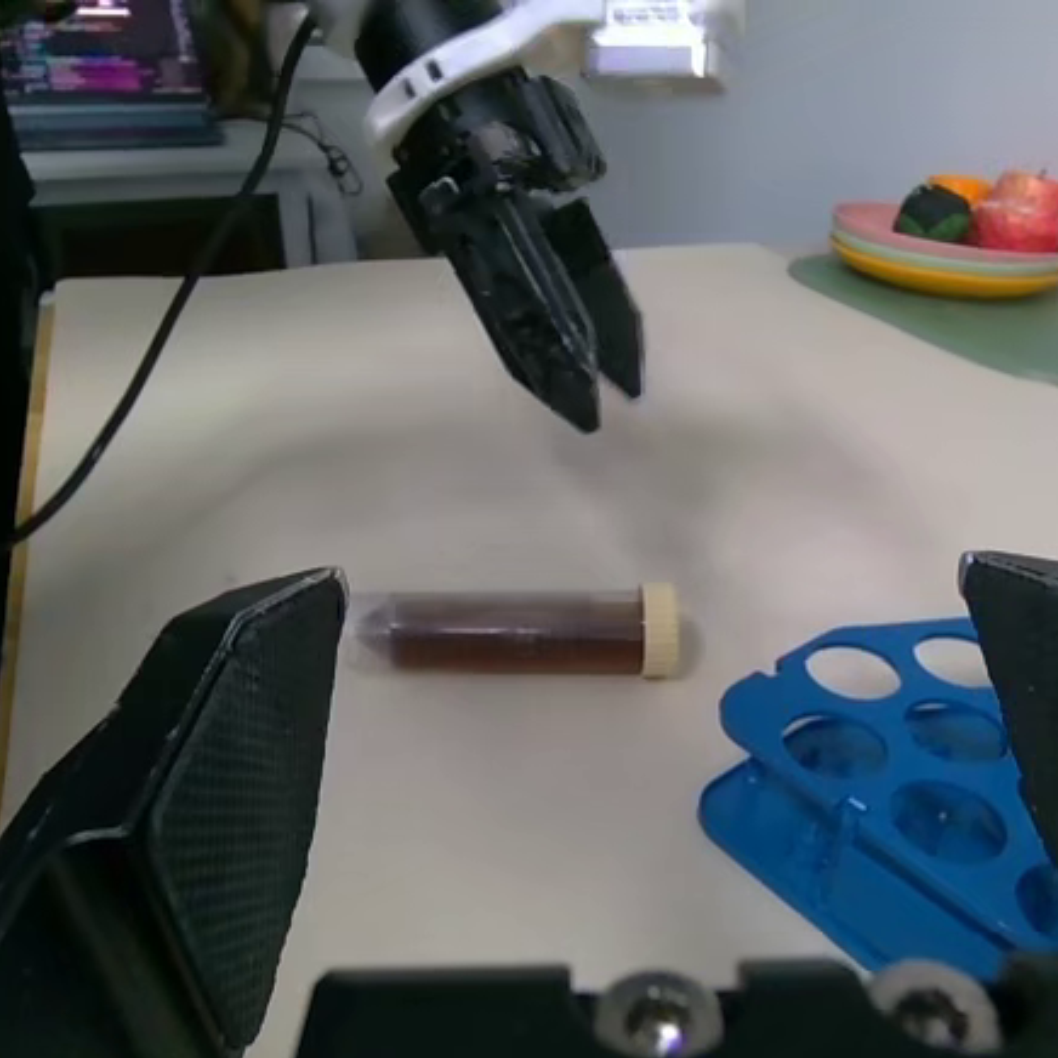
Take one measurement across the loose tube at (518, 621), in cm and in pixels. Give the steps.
True span: about 2.7 cm
Endpoints: (518, 593), (518, 673)
Span in the image = 673 - 593 = 80 px
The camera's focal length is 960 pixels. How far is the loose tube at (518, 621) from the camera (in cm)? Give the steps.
Depth = focal length * true span / span in the image = 960 * 2.7 / 80 = 32.4 cm
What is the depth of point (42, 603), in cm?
35.8
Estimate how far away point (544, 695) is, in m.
0.330
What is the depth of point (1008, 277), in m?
0.719
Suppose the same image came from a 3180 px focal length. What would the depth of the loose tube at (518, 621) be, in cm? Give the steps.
Depth = focal length * true span / span in the image = 3180 * 2.7 / 80 = 107.3 cm
